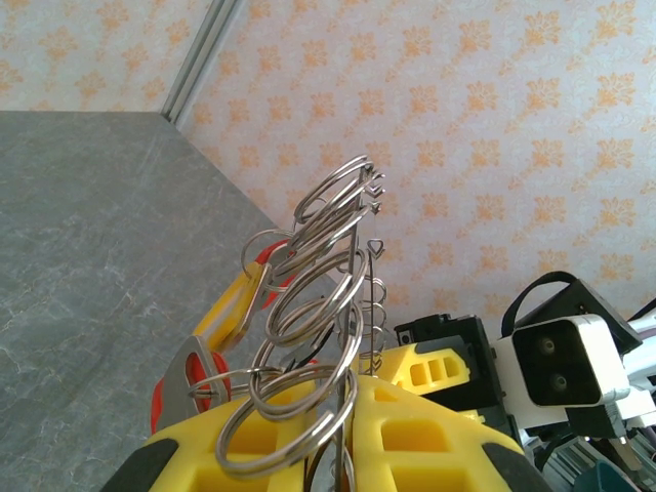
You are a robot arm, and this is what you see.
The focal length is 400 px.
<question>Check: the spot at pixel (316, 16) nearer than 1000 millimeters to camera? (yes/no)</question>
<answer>yes</answer>
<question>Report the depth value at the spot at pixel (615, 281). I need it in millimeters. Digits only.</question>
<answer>668</answer>
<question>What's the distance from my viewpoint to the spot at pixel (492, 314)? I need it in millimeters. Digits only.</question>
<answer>761</answer>
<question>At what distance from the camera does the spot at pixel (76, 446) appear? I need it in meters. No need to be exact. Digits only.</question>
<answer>0.34</answer>
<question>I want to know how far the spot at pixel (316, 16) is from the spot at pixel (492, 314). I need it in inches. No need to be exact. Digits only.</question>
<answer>25</answer>
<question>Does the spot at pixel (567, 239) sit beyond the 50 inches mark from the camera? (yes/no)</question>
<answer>no</answer>
